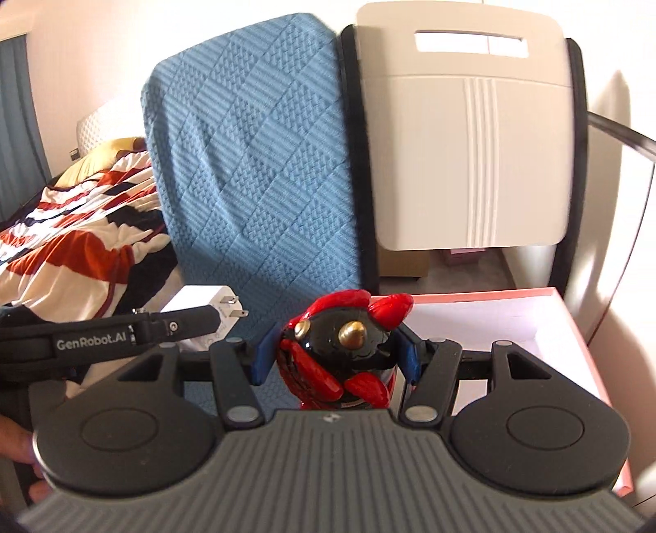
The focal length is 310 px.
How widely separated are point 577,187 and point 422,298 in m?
0.295

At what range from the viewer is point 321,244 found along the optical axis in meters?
0.455

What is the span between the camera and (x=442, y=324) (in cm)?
44.7

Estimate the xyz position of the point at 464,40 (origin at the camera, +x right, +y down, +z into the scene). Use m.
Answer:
(0.167, -0.274, 0.289)

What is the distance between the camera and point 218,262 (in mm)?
524

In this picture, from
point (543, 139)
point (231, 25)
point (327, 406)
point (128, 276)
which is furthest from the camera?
point (231, 25)

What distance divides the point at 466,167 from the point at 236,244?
37.8cm

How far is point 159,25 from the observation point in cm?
116.9

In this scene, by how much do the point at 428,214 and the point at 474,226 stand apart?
0.071 meters

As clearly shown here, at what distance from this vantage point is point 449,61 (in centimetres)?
30.3

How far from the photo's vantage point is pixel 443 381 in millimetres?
69

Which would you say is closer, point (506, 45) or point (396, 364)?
point (396, 364)

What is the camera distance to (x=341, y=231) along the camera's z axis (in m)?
0.431

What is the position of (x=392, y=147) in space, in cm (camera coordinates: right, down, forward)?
(7.5, -13.8, 36.7)

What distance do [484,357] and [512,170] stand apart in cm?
35.9

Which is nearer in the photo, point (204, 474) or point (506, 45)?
point (204, 474)

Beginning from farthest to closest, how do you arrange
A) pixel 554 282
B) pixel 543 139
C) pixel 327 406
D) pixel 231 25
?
pixel 231 25 > pixel 554 282 > pixel 543 139 > pixel 327 406

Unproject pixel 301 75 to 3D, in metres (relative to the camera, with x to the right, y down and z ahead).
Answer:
(-0.041, -0.234, 0.345)

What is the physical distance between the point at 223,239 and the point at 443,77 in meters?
0.422

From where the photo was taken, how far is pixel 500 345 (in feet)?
0.273

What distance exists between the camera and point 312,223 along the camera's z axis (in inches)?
17.49

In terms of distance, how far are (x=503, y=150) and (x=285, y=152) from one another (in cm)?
29.8

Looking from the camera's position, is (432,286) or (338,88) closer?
(338,88)
